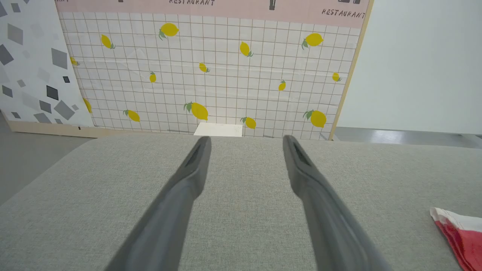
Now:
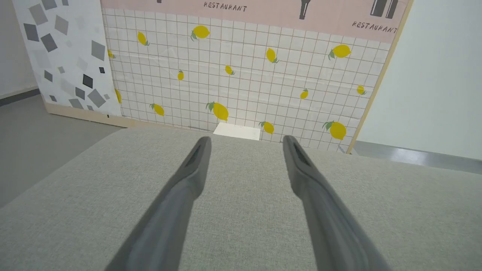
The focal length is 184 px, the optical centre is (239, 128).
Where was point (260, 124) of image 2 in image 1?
[242, 120]
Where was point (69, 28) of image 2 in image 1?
[25, 37]
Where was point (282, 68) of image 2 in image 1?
[257, 61]
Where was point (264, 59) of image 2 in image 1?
[238, 54]
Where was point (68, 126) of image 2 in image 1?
[36, 143]
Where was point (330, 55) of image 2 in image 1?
[303, 44]
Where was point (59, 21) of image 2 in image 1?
[12, 30]
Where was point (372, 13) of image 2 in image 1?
[340, 0]
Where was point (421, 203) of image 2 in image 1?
[403, 181]
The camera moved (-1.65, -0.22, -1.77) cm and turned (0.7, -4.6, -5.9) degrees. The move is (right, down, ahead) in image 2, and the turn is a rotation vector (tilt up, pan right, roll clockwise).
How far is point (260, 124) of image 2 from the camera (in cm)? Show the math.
Same point in image 1: (242, 120)
Lens distortion: small
Corrected for the turn = (242, 120) rotated by (-0.7, 4.6, 5.9) degrees = (257, 123)
Disparity in x = 257 − 260 = -3 px, too small to triangulate
Estimated depth ≈ 92.1 cm
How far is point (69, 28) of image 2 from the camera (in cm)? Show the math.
Same point in image 1: (25, 37)
Lens distortion: too large to triangulate
Estimated depth ≈ 82.4 cm
